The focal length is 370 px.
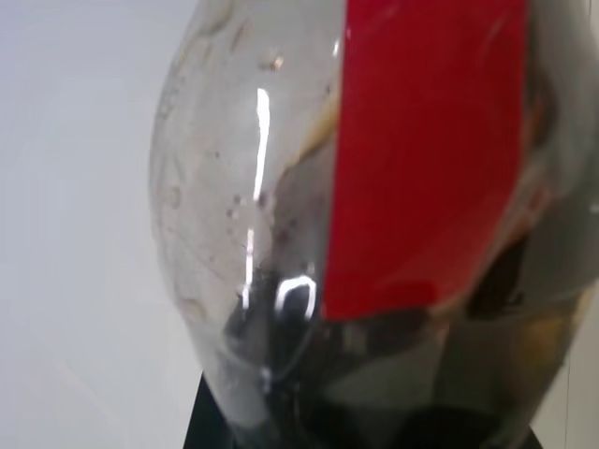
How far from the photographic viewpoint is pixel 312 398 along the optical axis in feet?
0.205

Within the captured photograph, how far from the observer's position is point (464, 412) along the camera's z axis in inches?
2.28

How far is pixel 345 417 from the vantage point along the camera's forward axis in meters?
0.056
